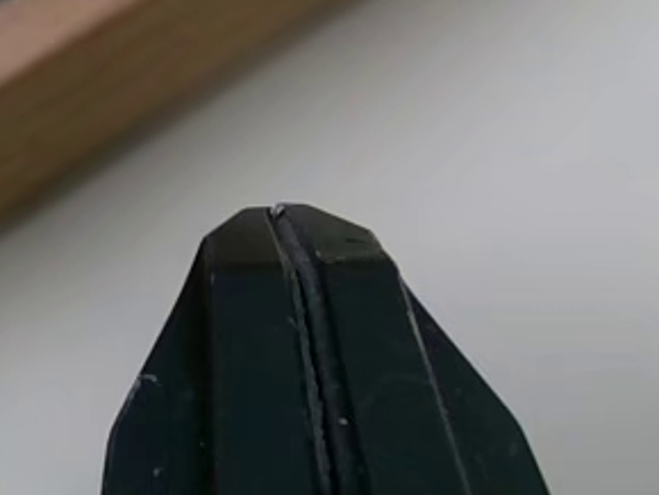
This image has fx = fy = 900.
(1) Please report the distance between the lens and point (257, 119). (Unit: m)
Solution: around 0.116 m
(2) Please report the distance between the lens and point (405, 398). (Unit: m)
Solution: around 0.067 m
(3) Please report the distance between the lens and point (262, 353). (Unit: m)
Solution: around 0.070 m
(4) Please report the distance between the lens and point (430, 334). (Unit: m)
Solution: around 0.076 m
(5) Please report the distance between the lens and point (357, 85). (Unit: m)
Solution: around 0.119 m
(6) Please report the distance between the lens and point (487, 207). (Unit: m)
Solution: around 0.112 m
